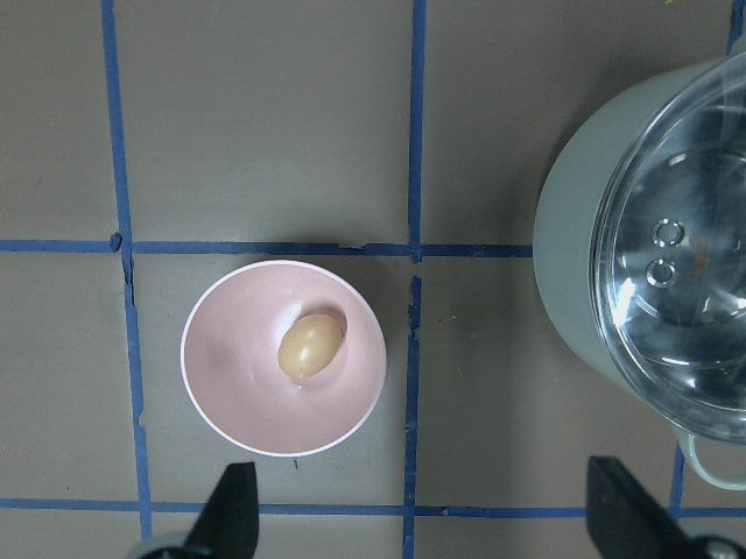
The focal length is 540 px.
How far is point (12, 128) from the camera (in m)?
0.425
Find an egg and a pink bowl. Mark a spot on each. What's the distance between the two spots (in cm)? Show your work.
Egg: at (309, 346), depth ≈ 41.9 cm
Pink bowl: at (275, 416), depth ≈ 42.3 cm
Offset in the image plane ≈ 6.1 cm
Depth offset = 42.3 − 41.9 = 0.4 cm
Total distance = √(offset in the image plane² + depth offset²) = √(6.1² + 0.4²) = 6.1 cm
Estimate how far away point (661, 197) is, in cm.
39.1
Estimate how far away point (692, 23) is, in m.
0.409
